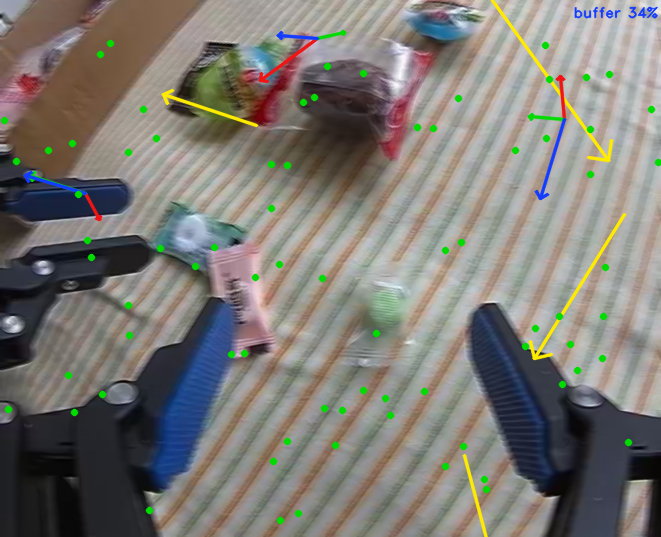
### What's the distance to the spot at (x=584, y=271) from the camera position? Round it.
~0.15 metres

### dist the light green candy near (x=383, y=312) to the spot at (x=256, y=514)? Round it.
~0.10 metres

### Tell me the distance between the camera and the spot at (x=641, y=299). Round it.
~0.14 metres

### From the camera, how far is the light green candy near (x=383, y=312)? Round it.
~0.16 metres

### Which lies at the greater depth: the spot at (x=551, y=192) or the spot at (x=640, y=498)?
the spot at (x=551, y=192)

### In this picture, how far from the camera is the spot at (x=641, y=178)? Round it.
~0.15 metres

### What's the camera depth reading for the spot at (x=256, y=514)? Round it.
~0.15 metres

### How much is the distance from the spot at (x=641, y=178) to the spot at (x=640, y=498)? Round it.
~0.13 metres

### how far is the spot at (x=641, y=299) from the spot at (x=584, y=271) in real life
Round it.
~0.03 metres

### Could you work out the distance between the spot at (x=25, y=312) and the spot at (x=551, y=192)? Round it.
~0.21 metres

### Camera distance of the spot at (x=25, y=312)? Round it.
~0.12 metres

